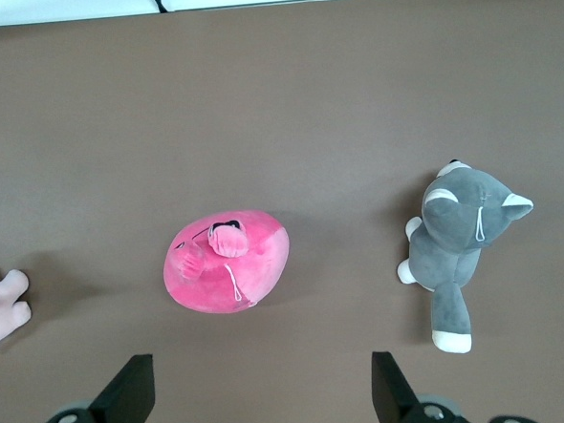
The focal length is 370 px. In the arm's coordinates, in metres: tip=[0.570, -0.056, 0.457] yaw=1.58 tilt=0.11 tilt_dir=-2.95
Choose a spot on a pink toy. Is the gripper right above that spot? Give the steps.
Pink toy: pixel (226, 259)
Going straight down, the gripper lands at: (283, 263)
Offset right in the image ≈ -0.071 m
Offset up in the image ≈ 0.016 m
Image right, in the arm's axes = (cos(yaw), sin(yaw)) = (cos(1.58), sin(1.58)) = (-0.009, 1.000)
Image up, in the arm's axes = (-sin(yaw), cos(yaw)) = (-1.000, -0.009)
Move = offset right × image right + offset up × image up = -0.071 × (-0.009, 1.000) + 0.016 × (-1.000, -0.009) = (-0.015, -0.071) m
New position = tip + move = (0.570, -0.056) + (-0.015, -0.071) = (0.555, -0.127) m
Length of the move = √((-0.015)² + (-0.071)²) = 0.073 m
Lined up (within 0.02 m)? 0.073 ≥ 0.02, so no
